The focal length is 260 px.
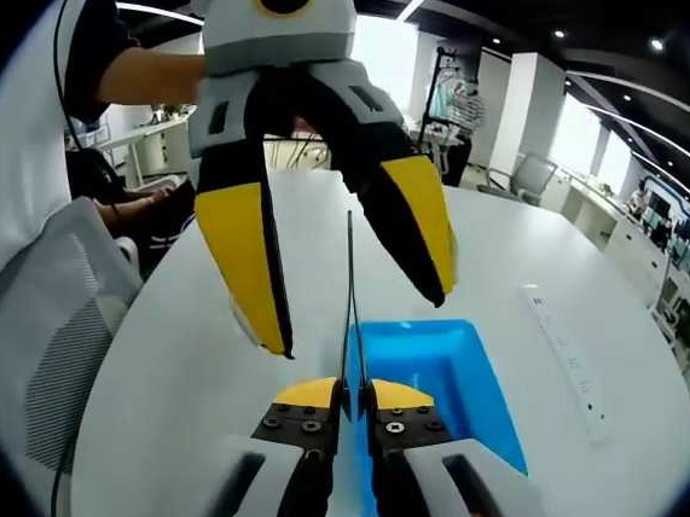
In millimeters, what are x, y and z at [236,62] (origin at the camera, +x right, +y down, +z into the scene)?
(-52, -93, 86)

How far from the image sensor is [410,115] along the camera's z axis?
360.0 centimetres

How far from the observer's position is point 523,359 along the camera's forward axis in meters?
0.240

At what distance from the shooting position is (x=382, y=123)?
0.290ft

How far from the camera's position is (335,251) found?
0.379 meters

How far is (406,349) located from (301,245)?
225mm

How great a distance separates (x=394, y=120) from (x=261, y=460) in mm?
123

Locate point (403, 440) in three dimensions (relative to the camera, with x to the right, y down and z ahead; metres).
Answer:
(0.017, 0.055, 0.061)

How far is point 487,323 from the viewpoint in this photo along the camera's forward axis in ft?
0.943

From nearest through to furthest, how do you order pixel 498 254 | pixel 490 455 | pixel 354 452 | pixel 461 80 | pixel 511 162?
pixel 490 455
pixel 354 452
pixel 498 254
pixel 461 80
pixel 511 162

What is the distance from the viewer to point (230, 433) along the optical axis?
161mm

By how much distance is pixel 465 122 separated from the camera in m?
1.654

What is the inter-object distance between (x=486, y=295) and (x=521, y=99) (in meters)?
4.240

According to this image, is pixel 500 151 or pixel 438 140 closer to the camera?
pixel 438 140

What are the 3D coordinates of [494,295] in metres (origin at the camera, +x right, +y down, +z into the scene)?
(0.223, 0.054, 0.332)

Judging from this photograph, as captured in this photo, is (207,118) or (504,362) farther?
(504,362)

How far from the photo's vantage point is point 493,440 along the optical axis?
142 mm

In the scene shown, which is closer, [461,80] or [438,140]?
[461,80]

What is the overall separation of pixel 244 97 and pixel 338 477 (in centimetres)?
24.5

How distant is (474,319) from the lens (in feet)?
0.957

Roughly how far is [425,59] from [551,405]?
4538 mm

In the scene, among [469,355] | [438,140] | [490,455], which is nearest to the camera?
[490,455]

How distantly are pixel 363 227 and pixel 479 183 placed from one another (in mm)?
3646
